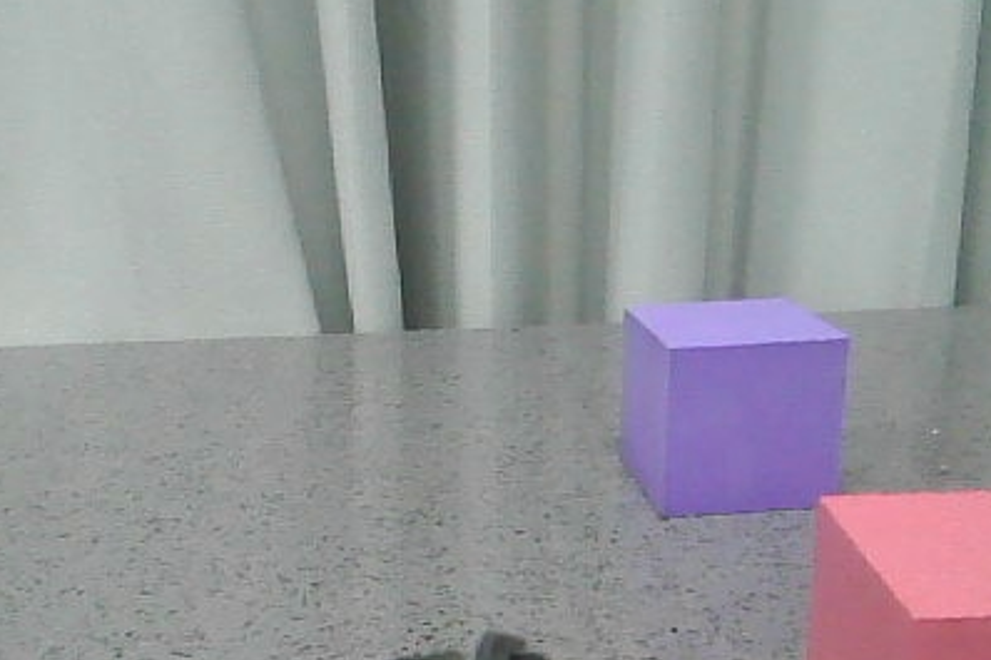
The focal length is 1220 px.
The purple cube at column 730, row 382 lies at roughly 15.7 in from the camera.
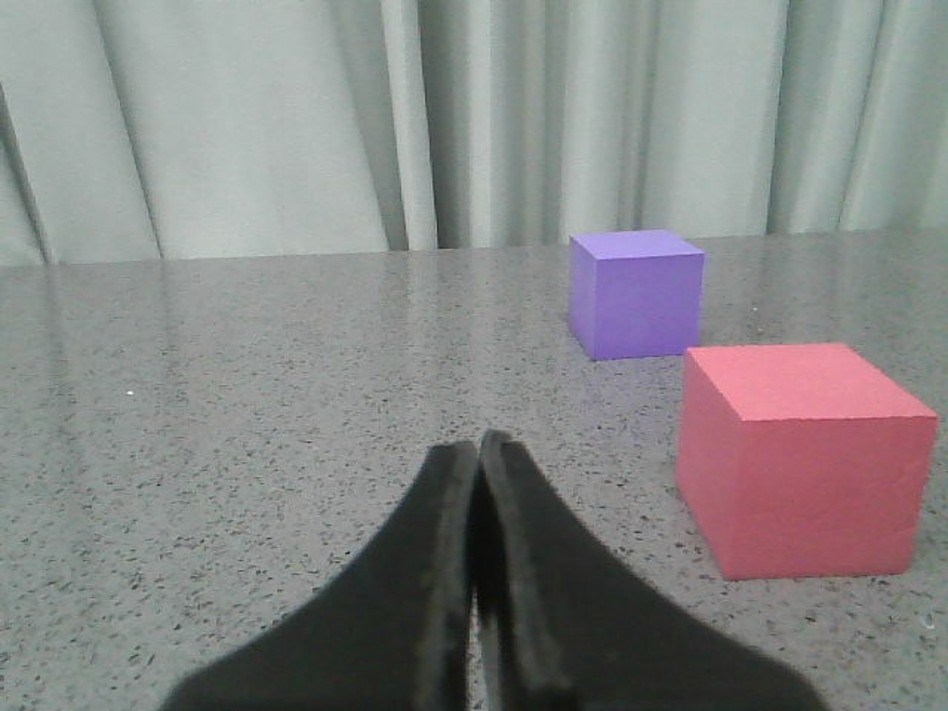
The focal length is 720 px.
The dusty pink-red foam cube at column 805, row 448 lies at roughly 8.8 in from the camera.
